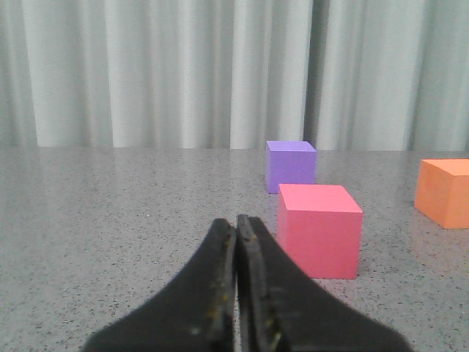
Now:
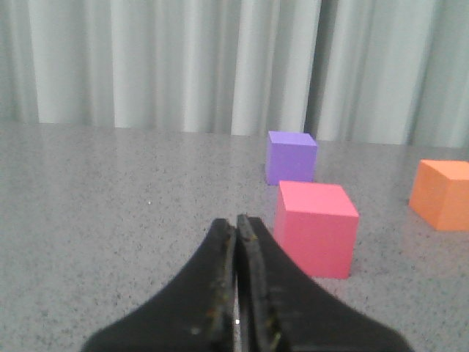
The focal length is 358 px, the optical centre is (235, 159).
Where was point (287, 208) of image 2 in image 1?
[288, 208]
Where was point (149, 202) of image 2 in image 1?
[148, 215]
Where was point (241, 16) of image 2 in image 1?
[234, 32]
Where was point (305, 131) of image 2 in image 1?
[304, 140]
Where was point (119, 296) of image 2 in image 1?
[117, 306]
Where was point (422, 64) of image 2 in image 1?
[416, 69]
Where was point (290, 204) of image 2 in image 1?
[291, 203]
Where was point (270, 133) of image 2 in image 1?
[268, 142]
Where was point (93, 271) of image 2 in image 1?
[90, 283]
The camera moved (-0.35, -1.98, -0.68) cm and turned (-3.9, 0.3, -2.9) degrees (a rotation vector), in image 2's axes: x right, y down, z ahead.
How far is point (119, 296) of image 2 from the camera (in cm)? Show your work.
Match in image 1: (117, 306)
Lens distortion: small
Corrected for the turn = (117, 306) rotated by (3.9, -0.3, 2.9) degrees = (111, 273)
Disparity in y = 273 - 296 = -23 px
Pixels from centre = 273 - 159 = 114 px
Depth = (focal length · move down - pixels from centre · move ahead) / disparity = (358 · (-1.98) - 114 · (-0.68)) / (-23) = (-708.84 - (-77.52)) / (-23) = -631.32 / (-23) = 27.4 cm
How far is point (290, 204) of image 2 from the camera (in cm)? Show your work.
Match in image 1: (291, 203)
Lens distortion: small
Corrected for the turn = (291, 203) rotated by (3.9, -0.3, 2.9) degrees = (287, 181)
Disparity in y = 181 - 204 = -23 px
Pixels from centre = 181 - 159 = 22 px
Depth = (focal length · move down - pixels from centre · move ahead) / disparity = (358 · (-1.98) - 22 · (-0.68)) / (-23) = (-708.84 - (-14.96)) / (-23) = -693.88 / (-23) = 30.2 cm
